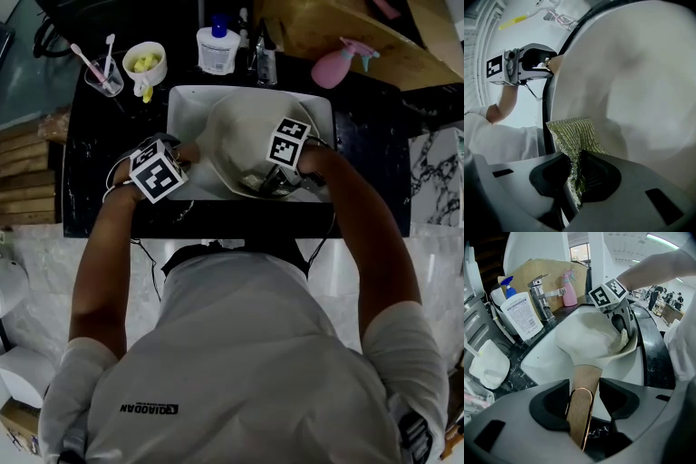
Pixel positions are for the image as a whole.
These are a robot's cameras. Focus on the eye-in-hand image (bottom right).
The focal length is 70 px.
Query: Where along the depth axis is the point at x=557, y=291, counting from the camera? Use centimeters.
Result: Estimated at 16.3 centimeters.
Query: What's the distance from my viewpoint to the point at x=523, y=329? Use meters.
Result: About 0.180 meters from the camera.
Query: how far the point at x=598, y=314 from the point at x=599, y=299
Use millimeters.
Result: ~123 millimeters
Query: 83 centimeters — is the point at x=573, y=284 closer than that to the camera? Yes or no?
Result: yes
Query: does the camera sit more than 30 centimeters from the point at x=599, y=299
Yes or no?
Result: no
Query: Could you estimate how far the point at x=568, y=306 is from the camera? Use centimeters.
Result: It's about 36.8 centimeters away.
